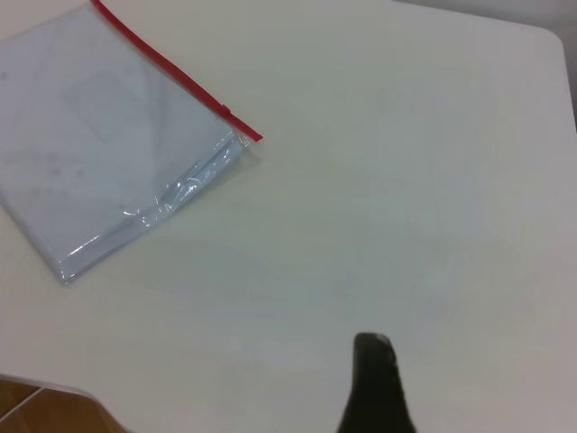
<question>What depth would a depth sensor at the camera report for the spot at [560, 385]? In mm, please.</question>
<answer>468 mm</answer>
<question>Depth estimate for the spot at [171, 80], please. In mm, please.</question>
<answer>622 mm</answer>
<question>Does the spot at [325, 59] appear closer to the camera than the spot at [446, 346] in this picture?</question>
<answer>no</answer>
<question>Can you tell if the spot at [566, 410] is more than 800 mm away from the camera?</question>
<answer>no</answer>
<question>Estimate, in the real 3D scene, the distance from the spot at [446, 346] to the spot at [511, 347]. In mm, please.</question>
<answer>57 mm</answer>
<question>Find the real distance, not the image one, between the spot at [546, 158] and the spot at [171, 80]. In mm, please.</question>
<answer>419 mm</answer>
